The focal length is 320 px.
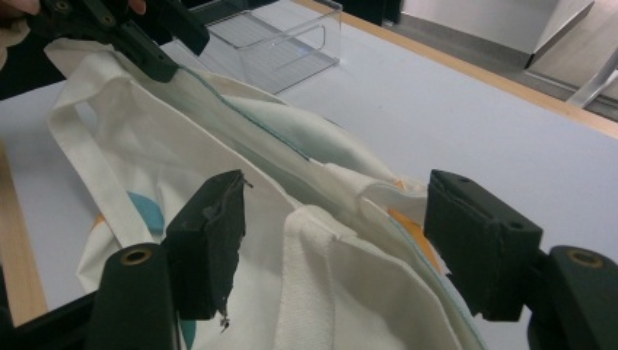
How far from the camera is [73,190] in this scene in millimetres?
324

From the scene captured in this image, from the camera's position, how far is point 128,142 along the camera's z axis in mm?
272

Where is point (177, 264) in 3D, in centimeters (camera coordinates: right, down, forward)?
(-2.8, 2.0, 6.8)

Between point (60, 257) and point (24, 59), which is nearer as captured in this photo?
point (60, 257)

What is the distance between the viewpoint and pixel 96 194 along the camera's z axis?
247 millimetres

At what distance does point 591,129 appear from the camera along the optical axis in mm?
335

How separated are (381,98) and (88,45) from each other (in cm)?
29.9

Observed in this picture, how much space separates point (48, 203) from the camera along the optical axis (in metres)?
0.315

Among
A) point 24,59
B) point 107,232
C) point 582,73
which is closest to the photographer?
point 107,232

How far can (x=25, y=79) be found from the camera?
18.10 inches

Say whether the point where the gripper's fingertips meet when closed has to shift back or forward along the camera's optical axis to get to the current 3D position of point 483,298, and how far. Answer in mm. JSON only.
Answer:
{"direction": "back", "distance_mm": 41}

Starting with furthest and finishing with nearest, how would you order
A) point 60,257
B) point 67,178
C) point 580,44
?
1. point 580,44
2. point 67,178
3. point 60,257

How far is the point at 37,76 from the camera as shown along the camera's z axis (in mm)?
467

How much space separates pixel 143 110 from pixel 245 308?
164 mm

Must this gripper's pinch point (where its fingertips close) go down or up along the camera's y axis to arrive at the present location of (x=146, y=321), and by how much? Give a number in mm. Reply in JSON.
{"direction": "down", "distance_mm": 17}

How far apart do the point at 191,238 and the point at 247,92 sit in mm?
245

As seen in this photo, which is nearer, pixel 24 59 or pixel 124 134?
pixel 124 134

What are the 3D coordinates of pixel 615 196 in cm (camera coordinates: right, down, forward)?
(27.2, 1.9, 27.9)

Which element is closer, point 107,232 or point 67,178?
point 107,232

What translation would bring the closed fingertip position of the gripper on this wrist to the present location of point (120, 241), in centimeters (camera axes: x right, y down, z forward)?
(-15.3, 4.5, 13.0)

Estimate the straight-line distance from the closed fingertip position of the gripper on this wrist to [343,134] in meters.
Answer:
0.140

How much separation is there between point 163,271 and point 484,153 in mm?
336

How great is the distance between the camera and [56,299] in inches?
9.93

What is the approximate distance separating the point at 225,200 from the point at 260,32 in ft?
1.660

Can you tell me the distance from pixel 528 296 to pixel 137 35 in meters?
0.262

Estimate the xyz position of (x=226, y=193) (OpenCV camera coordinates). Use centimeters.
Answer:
(-2.2, 0.5, 8.4)

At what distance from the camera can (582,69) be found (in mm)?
1467
